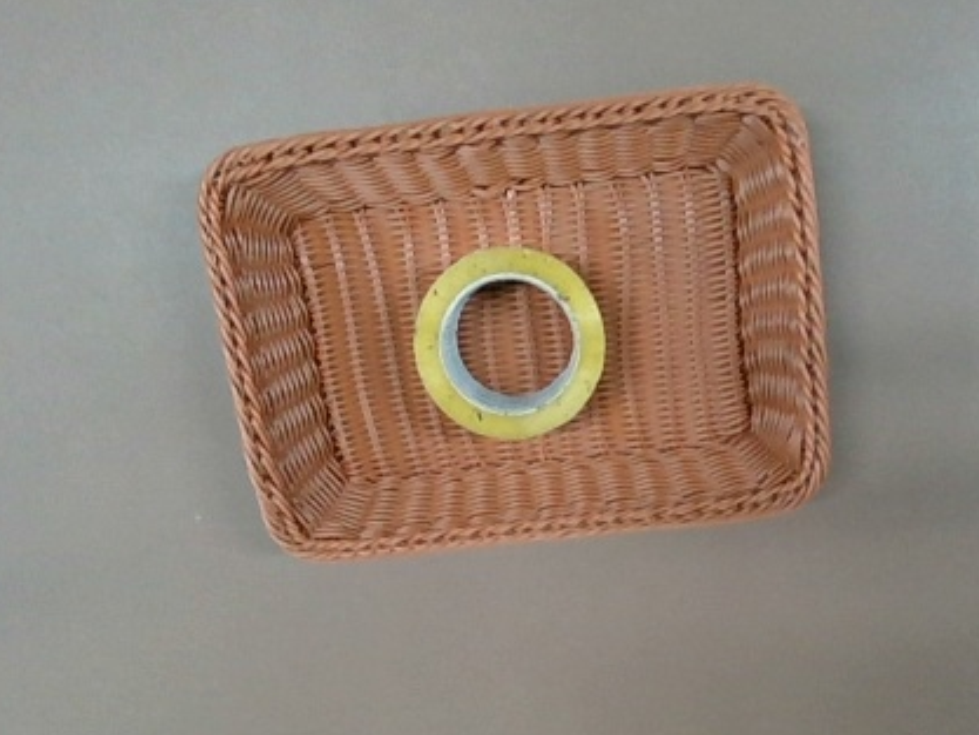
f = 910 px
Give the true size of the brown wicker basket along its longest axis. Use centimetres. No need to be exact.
About 35cm.
